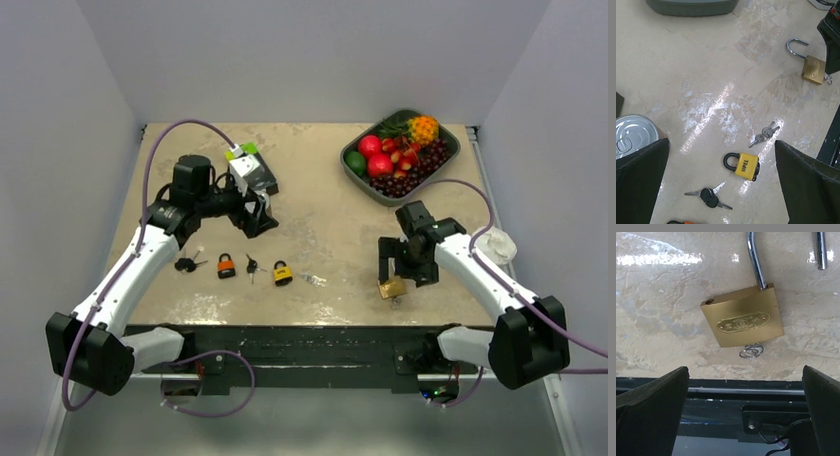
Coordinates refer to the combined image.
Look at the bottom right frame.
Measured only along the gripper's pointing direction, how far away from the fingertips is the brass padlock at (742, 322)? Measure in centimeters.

4.8

